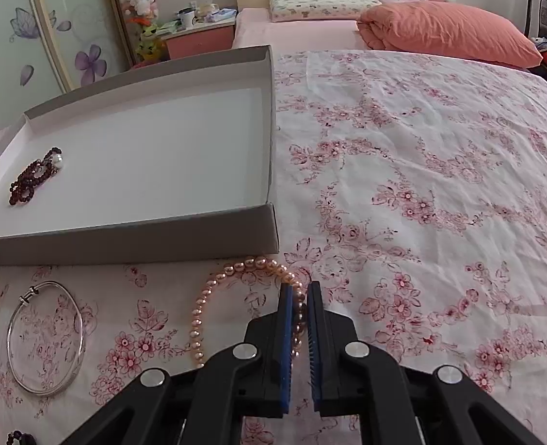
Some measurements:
spatial distance the surface at 517,320 to the surface at 484,184 = 9.6cm.
line length the surface at 186,206 to the surface at 174,231 = 5.0cm.
measured depth of the surface at 416,365 = 10.4cm.
estimated depth of the surface at 186,206 = 17.3cm.
depth of the surface at 174,231 = 12.6cm.
more distant: the surface at 502,125 or the surface at 299,321 = The surface at 502,125.
